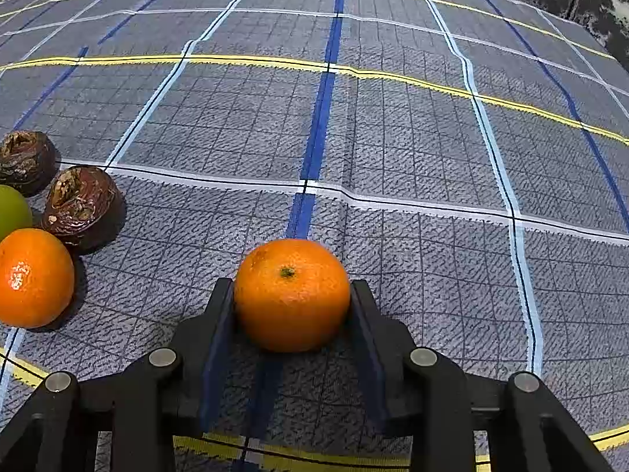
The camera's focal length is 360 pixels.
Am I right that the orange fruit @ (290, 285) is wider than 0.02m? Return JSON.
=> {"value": true}
